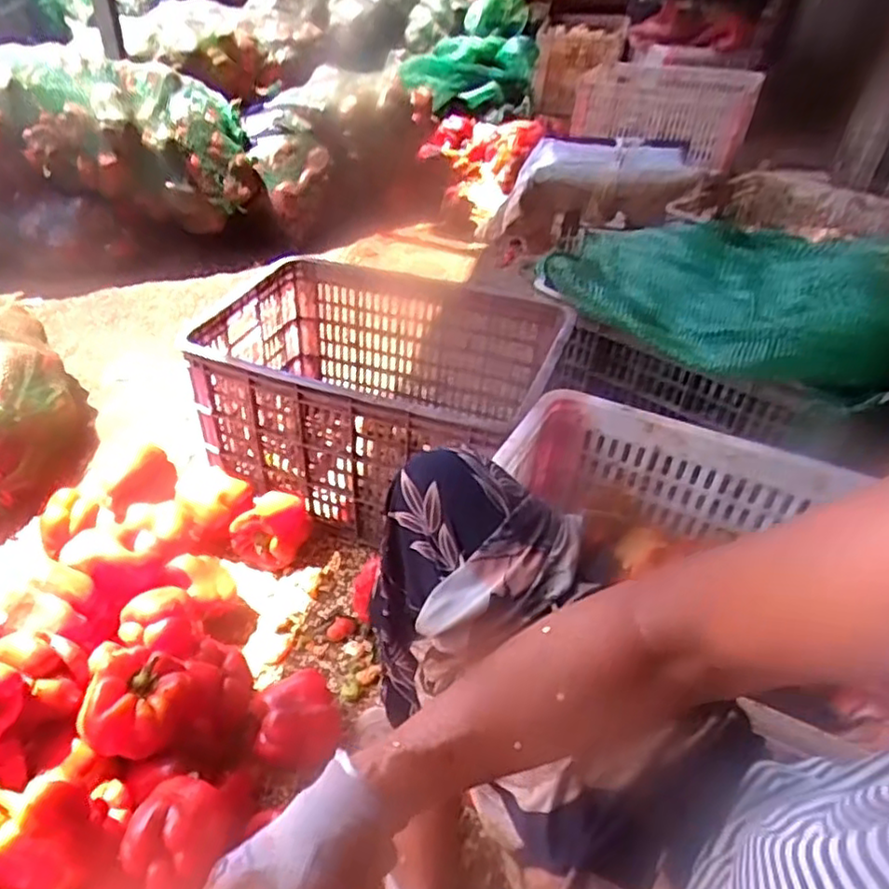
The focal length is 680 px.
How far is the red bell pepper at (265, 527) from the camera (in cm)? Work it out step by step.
Edges: (228, 530), (312, 530)
True span ≈ 12.7 cm
Apparent span = 312 - 228 = 84 px
Depth = focal length * true span / apparent span = 680 * 12.7 / 84 = 102.8 cm
